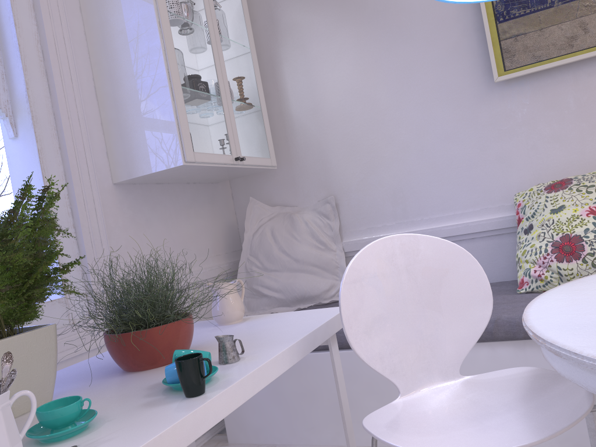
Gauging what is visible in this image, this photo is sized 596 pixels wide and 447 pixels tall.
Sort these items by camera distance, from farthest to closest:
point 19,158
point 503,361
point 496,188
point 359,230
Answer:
point 359,230 > point 496,188 > point 19,158 > point 503,361

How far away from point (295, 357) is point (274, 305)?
136 cm

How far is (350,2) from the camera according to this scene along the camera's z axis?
8.86 ft

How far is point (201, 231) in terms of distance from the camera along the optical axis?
109 inches

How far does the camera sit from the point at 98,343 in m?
2.01

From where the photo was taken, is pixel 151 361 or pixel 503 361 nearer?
pixel 151 361

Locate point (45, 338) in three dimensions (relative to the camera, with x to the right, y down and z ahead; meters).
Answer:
(-0.57, 0.26, 1.16)

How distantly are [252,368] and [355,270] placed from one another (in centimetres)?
35

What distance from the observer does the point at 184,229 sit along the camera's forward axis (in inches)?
104

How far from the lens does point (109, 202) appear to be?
220cm

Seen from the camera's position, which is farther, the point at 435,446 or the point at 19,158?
the point at 19,158

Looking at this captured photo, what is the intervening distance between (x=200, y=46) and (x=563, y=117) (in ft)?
5.46

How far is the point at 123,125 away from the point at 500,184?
68.6 inches

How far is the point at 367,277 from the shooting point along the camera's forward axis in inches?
52.0

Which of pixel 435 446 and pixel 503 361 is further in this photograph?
pixel 503 361

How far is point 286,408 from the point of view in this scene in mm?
2191

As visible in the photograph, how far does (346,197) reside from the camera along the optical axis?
9.16ft

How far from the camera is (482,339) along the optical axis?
71.5 inches

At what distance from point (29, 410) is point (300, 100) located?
6.99 feet

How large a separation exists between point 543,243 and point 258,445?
1.46 m

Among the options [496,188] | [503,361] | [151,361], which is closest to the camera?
[151,361]

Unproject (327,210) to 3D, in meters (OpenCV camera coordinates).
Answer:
(0.16, -0.07, 2.81)

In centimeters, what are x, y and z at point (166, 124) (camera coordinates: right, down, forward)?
(-53, -40, 209)
